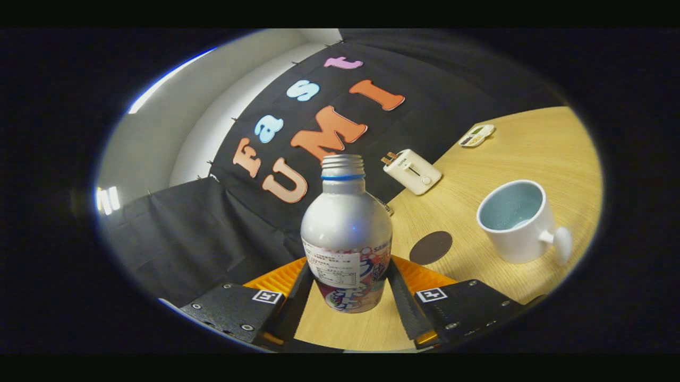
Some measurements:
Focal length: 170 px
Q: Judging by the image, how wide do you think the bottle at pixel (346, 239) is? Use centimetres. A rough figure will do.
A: 6
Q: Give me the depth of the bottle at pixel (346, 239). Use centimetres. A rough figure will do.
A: 9
